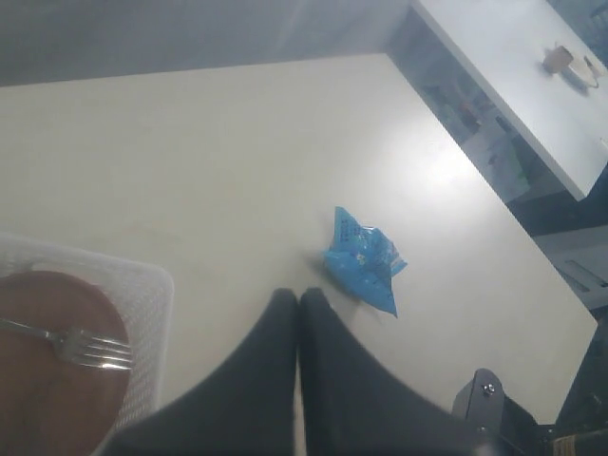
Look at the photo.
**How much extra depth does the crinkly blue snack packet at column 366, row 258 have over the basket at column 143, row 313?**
Approx. 15.6cm

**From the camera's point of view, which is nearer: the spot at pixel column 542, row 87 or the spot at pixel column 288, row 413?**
The spot at pixel column 288, row 413

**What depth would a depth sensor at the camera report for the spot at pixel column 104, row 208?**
Approx. 47.8cm

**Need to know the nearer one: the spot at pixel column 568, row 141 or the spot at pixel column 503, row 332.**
The spot at pixel column 503, row 332

